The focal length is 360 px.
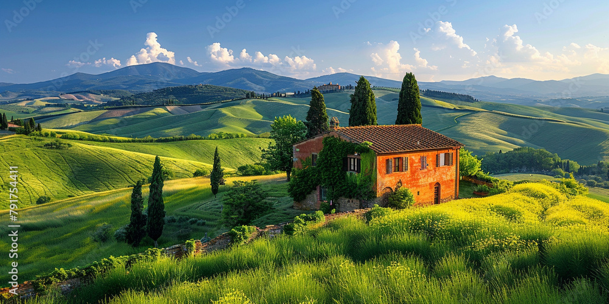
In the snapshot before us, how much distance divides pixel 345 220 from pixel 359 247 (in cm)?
480

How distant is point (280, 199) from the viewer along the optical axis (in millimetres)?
35219

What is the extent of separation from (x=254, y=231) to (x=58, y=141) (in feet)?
228

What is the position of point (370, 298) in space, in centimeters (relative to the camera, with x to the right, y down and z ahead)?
(121, 269, 667)

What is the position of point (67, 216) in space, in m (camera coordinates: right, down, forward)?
(-24.21, 6.64, 37.31)

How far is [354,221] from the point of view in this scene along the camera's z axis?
15586 millimetres

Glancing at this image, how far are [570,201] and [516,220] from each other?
14859 millimetres

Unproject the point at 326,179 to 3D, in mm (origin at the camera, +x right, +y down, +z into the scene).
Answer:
(1761, 2147, 28891)

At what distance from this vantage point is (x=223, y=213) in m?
27.5

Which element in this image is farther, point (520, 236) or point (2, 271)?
point (2, 271)

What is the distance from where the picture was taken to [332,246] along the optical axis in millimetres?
11031

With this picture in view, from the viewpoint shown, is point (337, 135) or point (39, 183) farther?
point (39, 183)

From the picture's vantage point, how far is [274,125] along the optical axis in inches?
1671

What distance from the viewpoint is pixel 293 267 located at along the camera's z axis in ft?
28.4

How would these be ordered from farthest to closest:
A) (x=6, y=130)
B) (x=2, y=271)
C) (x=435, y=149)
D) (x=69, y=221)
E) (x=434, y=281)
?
(x=6, y=130) → (x=69, y=221) → (x=435, y=149) → (x=2, y=271) → (x=434, y=281)

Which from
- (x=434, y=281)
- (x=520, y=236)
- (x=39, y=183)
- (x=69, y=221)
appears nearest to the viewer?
(x=434, y=281)

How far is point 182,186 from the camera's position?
4966cm

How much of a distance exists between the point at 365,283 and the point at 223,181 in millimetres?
40080

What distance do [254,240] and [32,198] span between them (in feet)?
165

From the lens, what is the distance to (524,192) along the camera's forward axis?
30.7 m

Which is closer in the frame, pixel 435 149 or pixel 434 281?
pixel 434 281

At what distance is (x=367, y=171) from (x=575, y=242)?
18.2m

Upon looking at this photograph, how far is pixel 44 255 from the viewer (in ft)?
91.4
